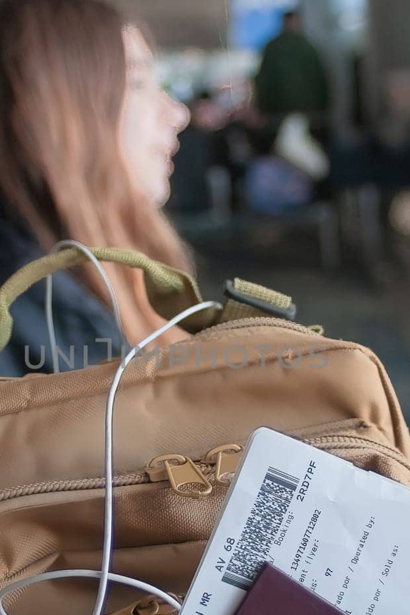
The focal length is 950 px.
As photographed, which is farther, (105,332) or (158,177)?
(158,177)

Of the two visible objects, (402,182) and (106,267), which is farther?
(402,182)

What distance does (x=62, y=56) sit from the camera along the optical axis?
3.88ft

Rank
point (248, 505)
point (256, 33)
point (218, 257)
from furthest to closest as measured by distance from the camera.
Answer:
1. point (256, 33)
2. point (218, 257)
3. point (248, 505)

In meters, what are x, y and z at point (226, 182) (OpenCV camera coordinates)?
(0.13, -0.73, 5.58)

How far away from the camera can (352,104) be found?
19.5 feet

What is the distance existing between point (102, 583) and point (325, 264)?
433cm

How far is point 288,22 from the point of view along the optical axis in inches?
243

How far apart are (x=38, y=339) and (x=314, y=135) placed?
4.94 metres

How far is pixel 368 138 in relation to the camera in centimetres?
517

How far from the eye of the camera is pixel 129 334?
1028 millimetres

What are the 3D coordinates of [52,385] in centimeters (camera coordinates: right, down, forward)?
(-11, 5, 65)

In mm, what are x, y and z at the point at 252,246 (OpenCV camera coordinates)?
(262, -337, 5284)

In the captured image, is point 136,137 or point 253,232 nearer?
point 136,137

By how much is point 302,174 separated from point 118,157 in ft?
14.1

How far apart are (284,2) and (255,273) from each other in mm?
5737

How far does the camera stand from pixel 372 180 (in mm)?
5127

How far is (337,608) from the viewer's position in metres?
0.52

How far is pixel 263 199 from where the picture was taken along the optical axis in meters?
5.54

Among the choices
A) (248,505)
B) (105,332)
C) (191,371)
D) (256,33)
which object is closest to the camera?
(248,505)

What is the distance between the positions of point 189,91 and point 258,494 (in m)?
11.4

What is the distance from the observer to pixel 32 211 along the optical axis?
1160mm

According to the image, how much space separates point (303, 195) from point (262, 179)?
0.31 m
